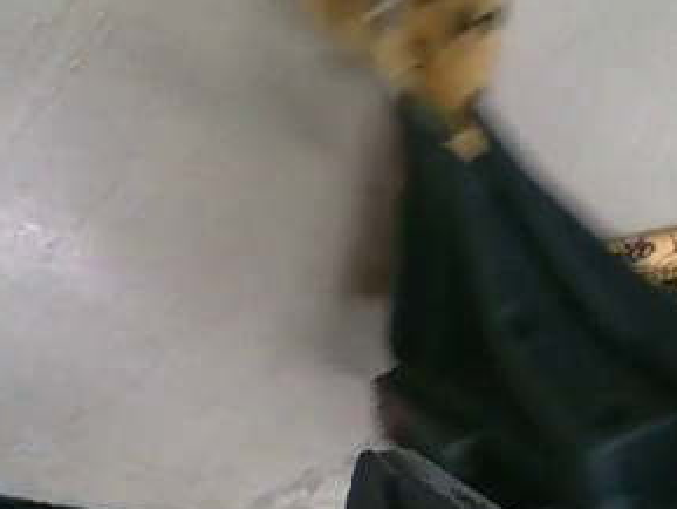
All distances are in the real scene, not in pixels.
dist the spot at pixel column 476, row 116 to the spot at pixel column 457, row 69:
0.5 in
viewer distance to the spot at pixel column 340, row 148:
12.2 in
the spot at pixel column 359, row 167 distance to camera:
12.5 in
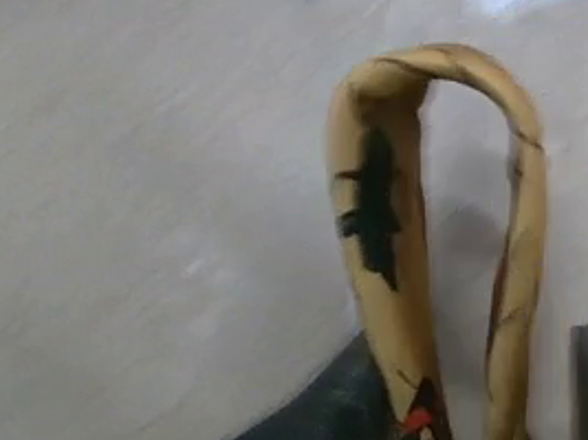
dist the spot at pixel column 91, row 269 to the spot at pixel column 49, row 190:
0.7 in
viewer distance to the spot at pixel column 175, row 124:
7.4 in
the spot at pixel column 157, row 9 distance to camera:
7.7 in
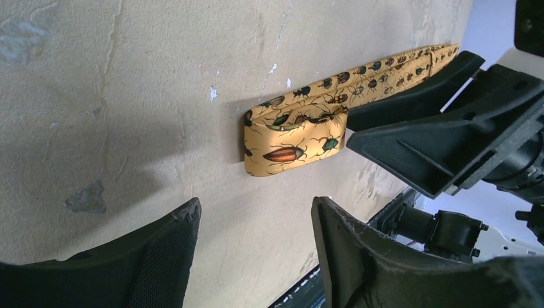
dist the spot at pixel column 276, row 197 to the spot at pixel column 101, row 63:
6.6 in
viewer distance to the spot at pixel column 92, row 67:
4.5 in
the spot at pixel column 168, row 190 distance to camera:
6.3 in
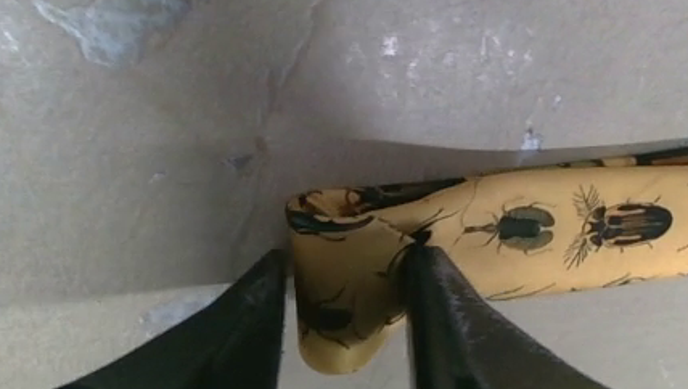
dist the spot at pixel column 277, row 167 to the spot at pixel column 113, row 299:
1.8 in
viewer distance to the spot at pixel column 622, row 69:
5.8 in
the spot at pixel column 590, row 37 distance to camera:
5.5 in
